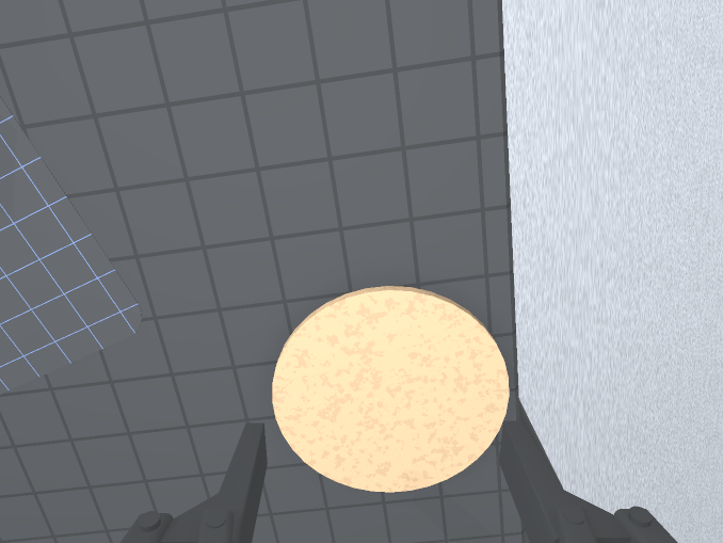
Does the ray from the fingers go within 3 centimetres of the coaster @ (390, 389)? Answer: Yes.
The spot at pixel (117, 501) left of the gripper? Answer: Yes.
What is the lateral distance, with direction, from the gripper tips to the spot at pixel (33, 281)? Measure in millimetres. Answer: 127 to the left
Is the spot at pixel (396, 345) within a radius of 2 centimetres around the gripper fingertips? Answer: No.
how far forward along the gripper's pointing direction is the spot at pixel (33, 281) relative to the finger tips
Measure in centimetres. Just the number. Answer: 5.1
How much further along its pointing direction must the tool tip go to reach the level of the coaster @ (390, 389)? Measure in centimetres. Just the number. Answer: 4.4
